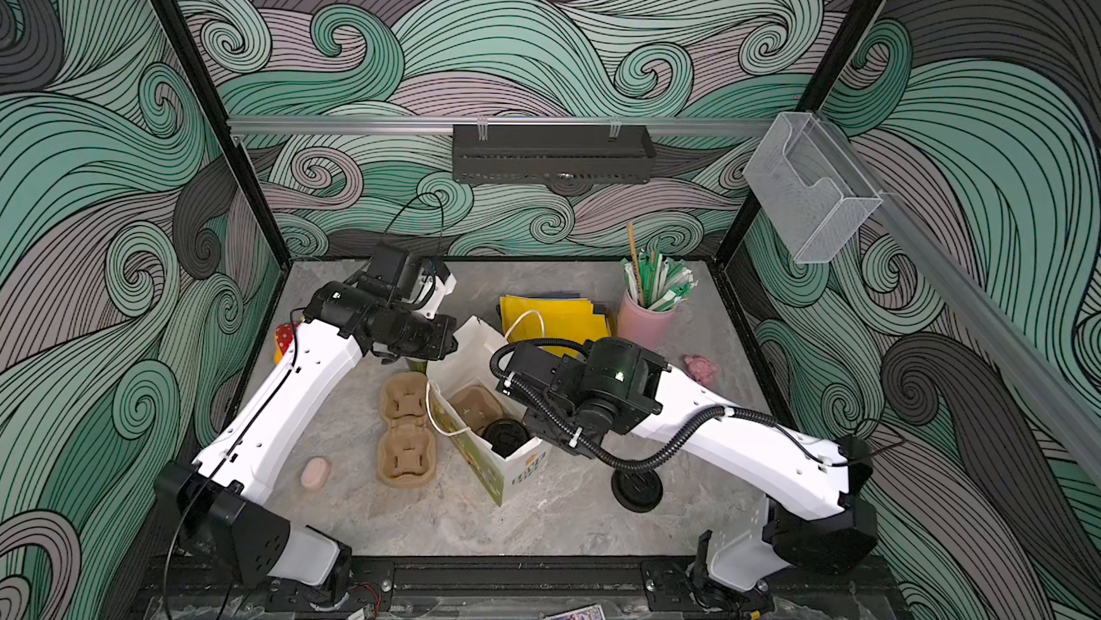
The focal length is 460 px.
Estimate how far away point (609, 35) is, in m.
0.845
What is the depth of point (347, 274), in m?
1.200
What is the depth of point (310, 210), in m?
1.160
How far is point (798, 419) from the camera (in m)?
0.984
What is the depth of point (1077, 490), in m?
0.527
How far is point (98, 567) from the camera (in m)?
0.673
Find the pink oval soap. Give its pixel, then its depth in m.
(315, 472), 0.848 m
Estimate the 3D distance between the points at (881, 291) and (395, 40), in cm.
96.8
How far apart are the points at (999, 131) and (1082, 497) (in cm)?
45.2
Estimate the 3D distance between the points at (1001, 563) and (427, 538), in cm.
80.6
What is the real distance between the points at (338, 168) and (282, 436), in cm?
77.5
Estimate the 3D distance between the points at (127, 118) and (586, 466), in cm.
98.6
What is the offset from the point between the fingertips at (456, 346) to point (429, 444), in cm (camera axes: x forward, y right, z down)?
9.5, -5.5, 19.0
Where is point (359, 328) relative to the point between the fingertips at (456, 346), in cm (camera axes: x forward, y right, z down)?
-25.1, -9.1, -4.8
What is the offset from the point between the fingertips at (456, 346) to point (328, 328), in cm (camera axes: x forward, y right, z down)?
-25.8, -12.3, -4.8
